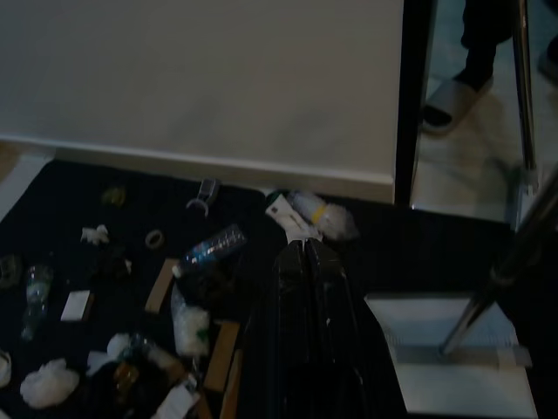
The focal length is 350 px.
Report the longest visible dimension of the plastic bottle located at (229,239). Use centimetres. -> It comes to about 17.5 centimetres.
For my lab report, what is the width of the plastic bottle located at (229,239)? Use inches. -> Best guess: 2.0 inches.
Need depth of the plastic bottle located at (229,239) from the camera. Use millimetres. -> 796 millimetres or so.
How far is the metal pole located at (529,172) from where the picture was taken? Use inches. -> That's 25.1 inches.
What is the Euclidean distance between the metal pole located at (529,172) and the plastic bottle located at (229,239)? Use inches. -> The distance is about 23.8 inches.
